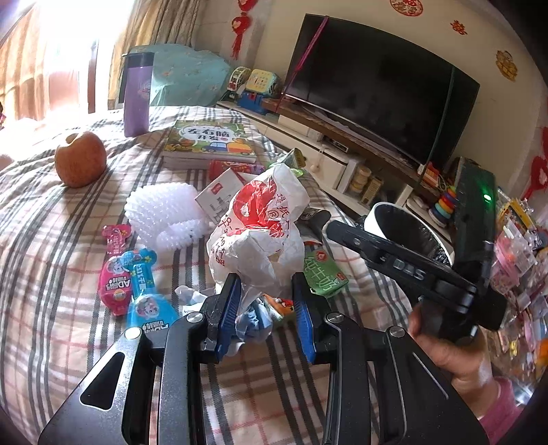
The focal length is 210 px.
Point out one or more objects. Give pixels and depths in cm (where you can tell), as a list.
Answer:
- purple flask (137, 96): 31.7 cm
- white foam net (164, 212)
- apple (81, 159)
- plaid blanket (51, 260)
- white plastic bag (260, 219): 10.7 cm
- picture book (206, 140): 35.6 cm

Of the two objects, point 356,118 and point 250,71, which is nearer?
point 356,118

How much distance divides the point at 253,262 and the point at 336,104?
1.411m

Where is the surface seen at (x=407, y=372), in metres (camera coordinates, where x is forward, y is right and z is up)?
(0.043, 0.045, -0.046)

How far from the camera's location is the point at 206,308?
0.086 metres

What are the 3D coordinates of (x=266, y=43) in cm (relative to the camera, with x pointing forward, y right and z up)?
(134.4, 2.4, 159.0)

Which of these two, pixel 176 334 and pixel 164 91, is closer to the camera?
pixel 176 334

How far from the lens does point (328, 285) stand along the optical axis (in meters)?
0.184

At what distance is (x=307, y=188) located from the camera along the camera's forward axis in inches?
14.06

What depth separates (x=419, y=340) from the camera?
0.388 feet

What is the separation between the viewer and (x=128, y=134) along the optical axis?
14.40 inches

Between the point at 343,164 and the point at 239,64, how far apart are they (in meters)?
1.340

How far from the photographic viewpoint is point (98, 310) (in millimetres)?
133

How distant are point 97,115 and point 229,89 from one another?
132.1cm

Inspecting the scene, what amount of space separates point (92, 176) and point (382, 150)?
4.243 ft

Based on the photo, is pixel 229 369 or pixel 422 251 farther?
pixel 422 251

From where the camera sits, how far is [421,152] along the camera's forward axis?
918mm

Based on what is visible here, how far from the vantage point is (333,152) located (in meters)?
1.151
